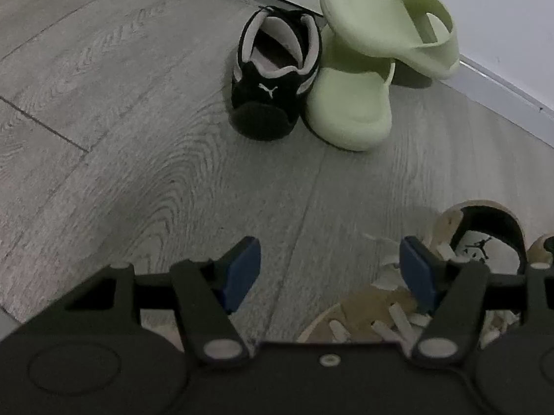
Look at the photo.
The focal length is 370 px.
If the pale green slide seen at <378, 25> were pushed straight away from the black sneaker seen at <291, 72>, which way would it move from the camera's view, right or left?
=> Right.
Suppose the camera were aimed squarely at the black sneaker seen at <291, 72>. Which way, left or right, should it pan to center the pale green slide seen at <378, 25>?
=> Right.
